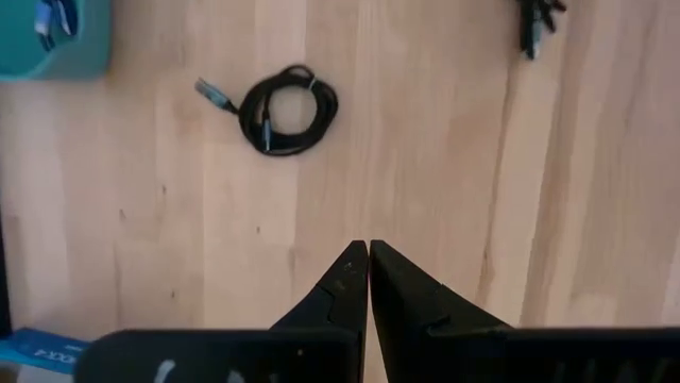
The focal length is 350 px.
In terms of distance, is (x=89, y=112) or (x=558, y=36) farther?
(x=89, y=112)

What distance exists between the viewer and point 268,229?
0.338 meters

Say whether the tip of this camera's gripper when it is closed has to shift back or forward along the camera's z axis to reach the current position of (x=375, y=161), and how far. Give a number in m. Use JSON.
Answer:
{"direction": "forward", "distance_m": 0.215}

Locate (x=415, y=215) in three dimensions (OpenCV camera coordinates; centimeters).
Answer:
(7.0, 2.0, 33.0)

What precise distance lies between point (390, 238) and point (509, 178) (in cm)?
12.6

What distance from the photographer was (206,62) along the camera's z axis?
31.8 centimetres

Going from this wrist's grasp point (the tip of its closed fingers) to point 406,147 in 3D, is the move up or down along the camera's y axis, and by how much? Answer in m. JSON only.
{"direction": "up", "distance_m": 0.063}

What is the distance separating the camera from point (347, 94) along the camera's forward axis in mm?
317

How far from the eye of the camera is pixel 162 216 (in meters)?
0.339

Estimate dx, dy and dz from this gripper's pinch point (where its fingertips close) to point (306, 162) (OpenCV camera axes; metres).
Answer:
(-0.045, -0.050, 0.217)

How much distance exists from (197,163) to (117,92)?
10.0cm

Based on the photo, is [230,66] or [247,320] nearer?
[230,66]

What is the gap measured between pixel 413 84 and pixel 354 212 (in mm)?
130

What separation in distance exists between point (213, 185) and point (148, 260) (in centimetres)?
10.4

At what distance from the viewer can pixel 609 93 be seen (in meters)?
0.309

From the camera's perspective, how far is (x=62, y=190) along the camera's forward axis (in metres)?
0.338

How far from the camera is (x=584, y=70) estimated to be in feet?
1.007

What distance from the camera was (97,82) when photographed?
1.059 ft

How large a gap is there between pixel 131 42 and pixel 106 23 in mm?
26

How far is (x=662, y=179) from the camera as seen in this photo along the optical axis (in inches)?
12.53

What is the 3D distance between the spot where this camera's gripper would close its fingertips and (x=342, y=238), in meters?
0.228

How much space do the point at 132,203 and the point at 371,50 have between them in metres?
0.274

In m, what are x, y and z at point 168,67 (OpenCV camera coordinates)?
(-0.163, -0.119, 0.319)

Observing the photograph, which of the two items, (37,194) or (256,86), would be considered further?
(37,194)

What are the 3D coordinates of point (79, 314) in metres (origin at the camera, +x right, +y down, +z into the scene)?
(-0.276, 0.125, 0.356)
